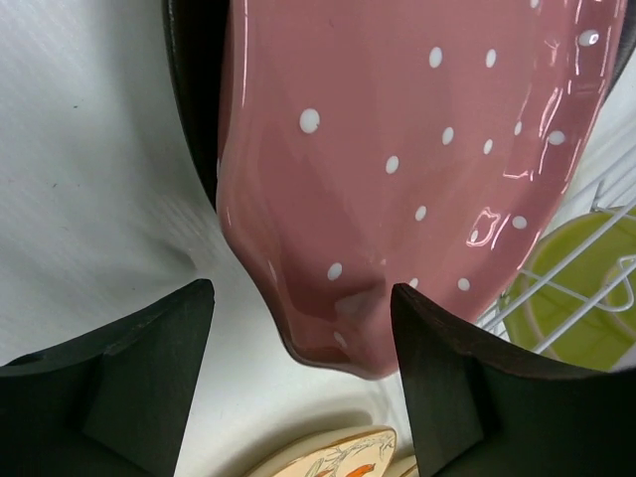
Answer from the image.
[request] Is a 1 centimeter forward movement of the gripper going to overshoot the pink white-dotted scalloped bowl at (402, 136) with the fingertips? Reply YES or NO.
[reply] NO
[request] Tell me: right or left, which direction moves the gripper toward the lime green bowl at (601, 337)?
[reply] right
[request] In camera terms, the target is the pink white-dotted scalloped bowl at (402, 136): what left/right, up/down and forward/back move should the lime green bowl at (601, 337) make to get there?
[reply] 14.7 centimeters to the left, 9.2 centimeters up, 10.9 centimeters back
